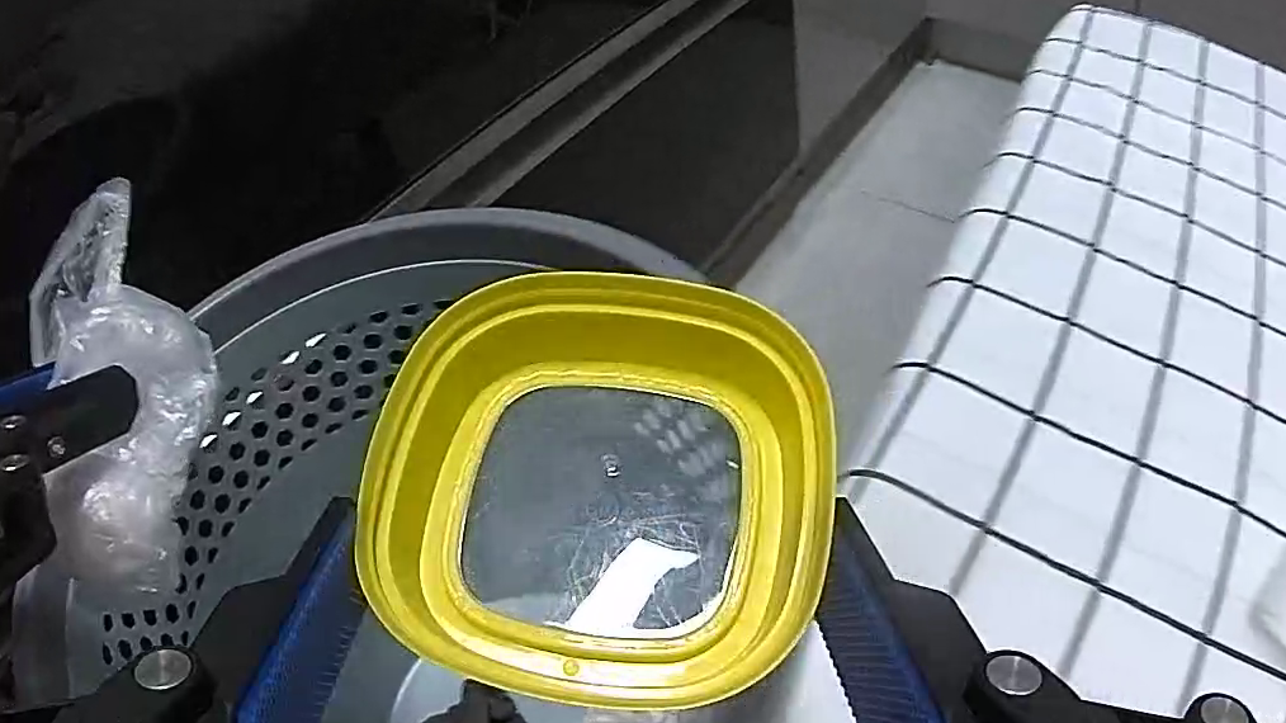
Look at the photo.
Which lies at a shorter distance from the camera: the bag @ (170, 420) or the white checked cloth @ (1219, 256)? -> The bag
Is the yellow lid @ (445, 434) small enough across to fit a 30 mm opening? -> No
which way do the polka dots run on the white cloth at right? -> No polka dots, it has a grid check.
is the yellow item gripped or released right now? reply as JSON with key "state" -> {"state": "gripped"}
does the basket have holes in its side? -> Yes, its side is perforated with rows of small holes.
Find the distance between the yellow lid @ (445, 434) and the camera. -> 129 mm
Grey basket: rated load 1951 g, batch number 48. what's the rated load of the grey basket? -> 1951 g
